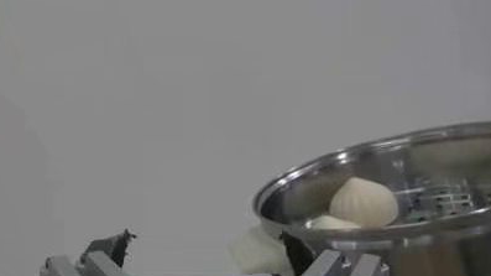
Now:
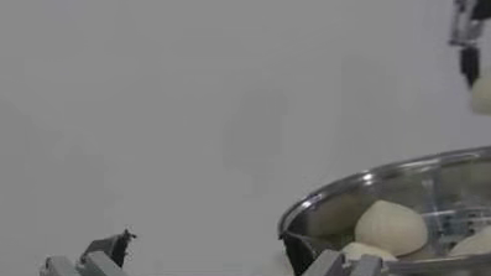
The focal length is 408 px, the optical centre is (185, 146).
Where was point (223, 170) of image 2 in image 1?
[204, 150]
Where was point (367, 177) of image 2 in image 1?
[342, 156]
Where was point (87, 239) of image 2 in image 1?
[68, 219]
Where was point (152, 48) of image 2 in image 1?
[134, 28]
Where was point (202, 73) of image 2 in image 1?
[183, 54]
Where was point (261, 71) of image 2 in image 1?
[242, 52]
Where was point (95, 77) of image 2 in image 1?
[76, 56]
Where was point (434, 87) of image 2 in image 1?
[411, 70]
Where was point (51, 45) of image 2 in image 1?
[31, 23]
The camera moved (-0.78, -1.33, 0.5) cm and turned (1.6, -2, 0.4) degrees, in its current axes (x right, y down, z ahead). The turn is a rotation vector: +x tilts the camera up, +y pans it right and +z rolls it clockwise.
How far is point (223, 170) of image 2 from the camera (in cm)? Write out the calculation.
In image 1: (204, 150)
Lens distortion: small
Corrected for the turn = (204, 150) rotated by (-1.6, 2, -0.4) degrees = (218, 161)
Disparity in y = 161 - 170 = -9 px, too small to triangulate
Estimated depth ≈ 68.3 cm
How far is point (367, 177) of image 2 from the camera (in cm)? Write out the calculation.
In image 1: (342, 156)
Lens distortion: small
Corrected for the turn = (342, 156) rotated by (-1.6, 2, -0.4) degrees = (359, 166)
Disparity in y = 166 - 177 = -11 px
Pixels from centre = 166 - 146 = 20 px
Depth = (focal length · move down - pixels from centre · move ahead) / disparity = (408 · (-1.33) - 20 · 0.5) / (-11) = (-542.64 - 10) / (-11) = -552.64 / (-11) = 50.2 cm
